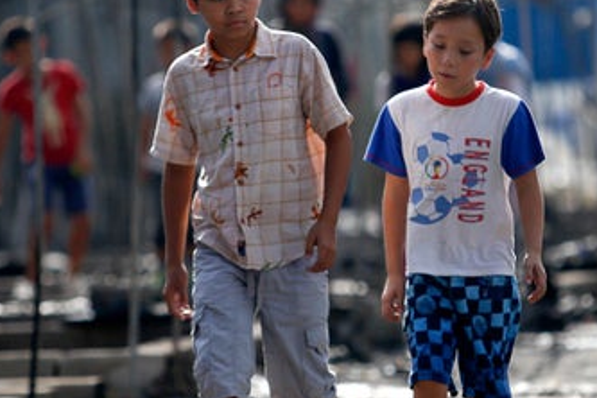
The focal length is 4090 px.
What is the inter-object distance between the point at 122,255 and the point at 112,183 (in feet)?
12.7

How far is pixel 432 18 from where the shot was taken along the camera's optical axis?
10.5m

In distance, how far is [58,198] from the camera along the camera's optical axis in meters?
26.1

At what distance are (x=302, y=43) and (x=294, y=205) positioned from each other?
0.45m

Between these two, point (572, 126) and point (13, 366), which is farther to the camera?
point (572, 126)

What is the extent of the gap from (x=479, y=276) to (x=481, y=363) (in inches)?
8.9

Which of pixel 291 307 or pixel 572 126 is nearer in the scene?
pixel 291 307

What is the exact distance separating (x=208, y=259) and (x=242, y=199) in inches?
8.7

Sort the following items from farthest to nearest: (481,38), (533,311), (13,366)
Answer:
1. (533,311)
2. (13,366)
3. (481,38)

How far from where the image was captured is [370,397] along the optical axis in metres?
17.6

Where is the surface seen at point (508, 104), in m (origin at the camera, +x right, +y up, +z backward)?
(0.54, 0.24, -10.58)

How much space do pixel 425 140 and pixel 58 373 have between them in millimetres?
7450

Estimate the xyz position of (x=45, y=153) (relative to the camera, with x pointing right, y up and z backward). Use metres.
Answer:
(-1.55, 0.28, -25.08)

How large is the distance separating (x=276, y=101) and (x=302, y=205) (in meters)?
0.28

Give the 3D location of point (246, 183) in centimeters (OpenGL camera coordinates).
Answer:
(-14, 4, -1073)

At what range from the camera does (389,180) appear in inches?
422

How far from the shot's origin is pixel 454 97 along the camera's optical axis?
1058 centimetres

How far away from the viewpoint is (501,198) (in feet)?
34.4

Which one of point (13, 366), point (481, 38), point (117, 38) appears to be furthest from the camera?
point (117, 38)

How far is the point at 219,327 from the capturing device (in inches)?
418

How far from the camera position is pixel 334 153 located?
10774mm

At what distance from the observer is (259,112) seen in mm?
10755
